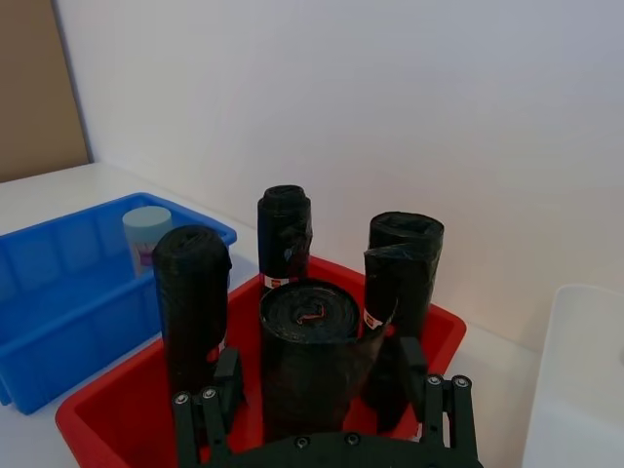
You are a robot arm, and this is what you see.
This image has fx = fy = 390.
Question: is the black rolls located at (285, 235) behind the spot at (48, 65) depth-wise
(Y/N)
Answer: N

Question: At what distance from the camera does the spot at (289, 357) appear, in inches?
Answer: It's 6.1 inches away.

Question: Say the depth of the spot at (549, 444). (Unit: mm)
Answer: Maybe 288 millimeters.

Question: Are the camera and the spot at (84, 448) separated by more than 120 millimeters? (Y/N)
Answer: Y

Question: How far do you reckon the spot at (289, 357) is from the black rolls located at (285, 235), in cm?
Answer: Close to 13.4 centimeters.

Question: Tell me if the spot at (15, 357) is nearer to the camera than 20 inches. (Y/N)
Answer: Y

